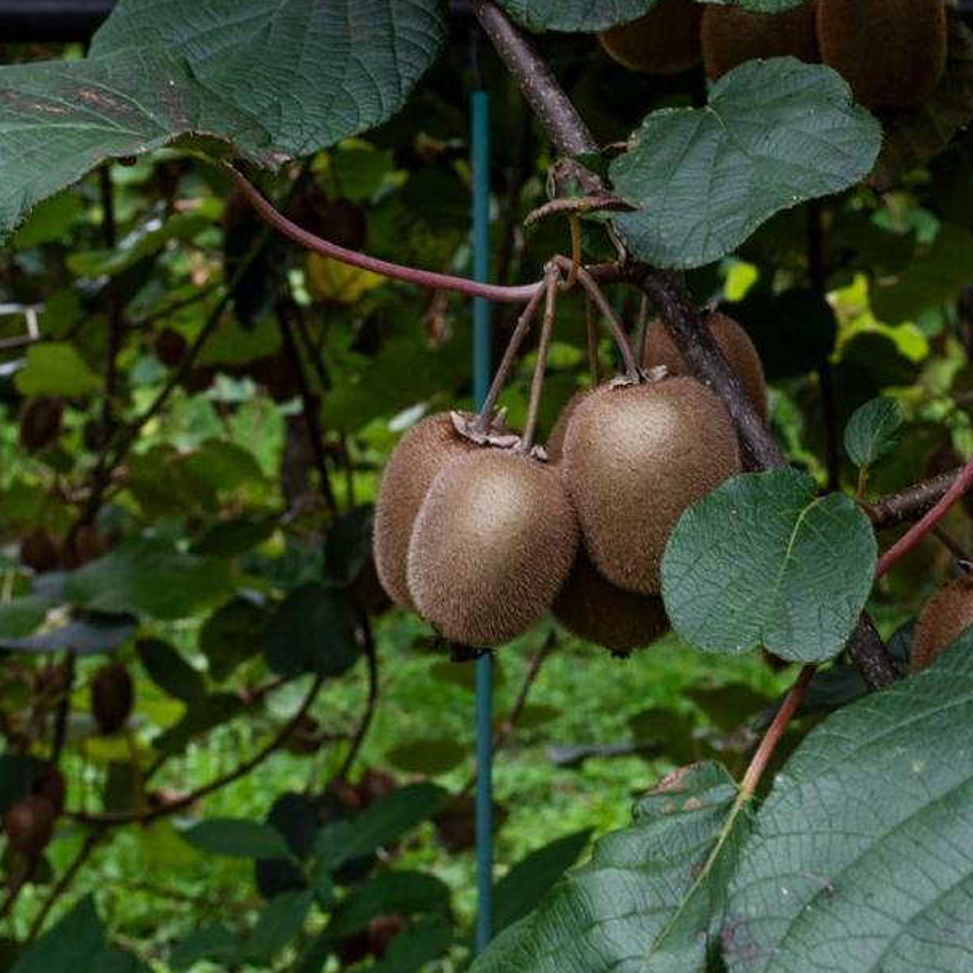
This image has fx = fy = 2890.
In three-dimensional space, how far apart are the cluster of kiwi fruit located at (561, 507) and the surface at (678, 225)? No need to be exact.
0.09 m

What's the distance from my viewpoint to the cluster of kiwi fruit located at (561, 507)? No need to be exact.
0.80 m

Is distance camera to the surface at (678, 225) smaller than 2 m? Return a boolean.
true

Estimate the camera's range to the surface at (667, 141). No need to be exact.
0.82 m

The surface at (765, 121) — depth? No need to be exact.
0.83 m

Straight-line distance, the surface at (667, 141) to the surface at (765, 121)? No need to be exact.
0.03 m

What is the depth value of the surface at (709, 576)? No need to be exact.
0.74 m

